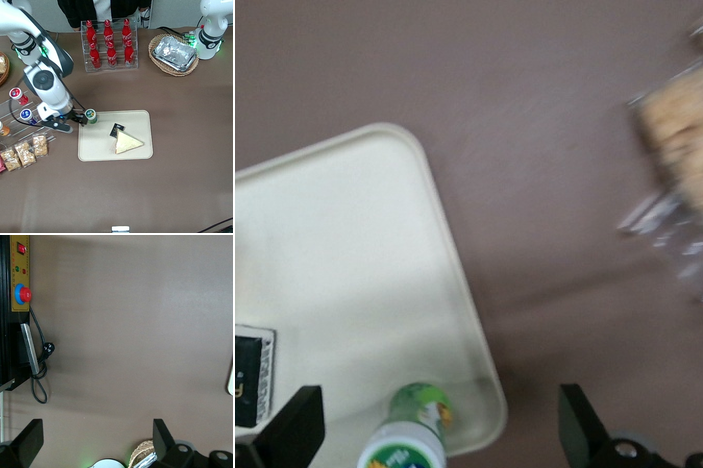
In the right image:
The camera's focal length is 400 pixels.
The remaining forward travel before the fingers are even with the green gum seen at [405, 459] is 7.7cm.
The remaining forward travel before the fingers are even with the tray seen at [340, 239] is 17.3cm.
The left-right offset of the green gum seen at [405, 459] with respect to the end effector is 3.0cm to the left.
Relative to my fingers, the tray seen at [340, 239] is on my left.
